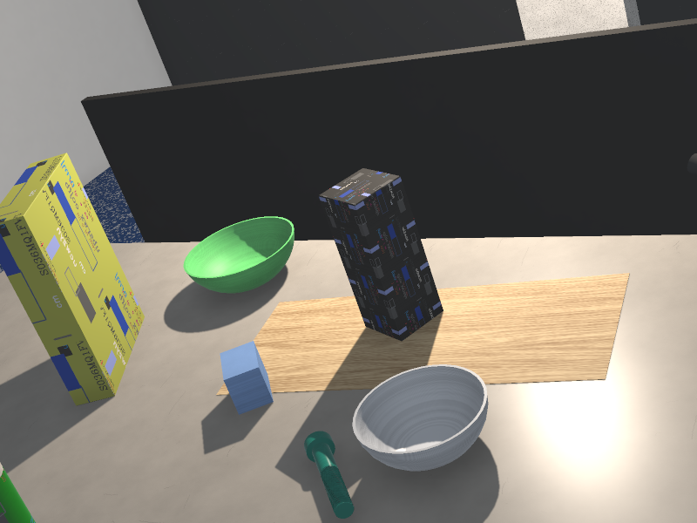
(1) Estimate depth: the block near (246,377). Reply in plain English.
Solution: The camera is 1.22 m from the block near (246,377).
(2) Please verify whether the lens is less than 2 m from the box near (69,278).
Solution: Yes.
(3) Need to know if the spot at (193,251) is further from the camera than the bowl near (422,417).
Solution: Yes.
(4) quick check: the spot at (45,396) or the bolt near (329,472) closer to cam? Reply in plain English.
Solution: That's the bolt near (329,472).
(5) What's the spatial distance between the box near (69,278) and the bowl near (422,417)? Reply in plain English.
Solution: About 0.50 m, straight-line.
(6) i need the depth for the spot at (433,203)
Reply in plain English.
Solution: Looks like 1.77 m.
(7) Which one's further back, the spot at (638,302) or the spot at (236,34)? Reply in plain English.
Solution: The spot at (236,34).
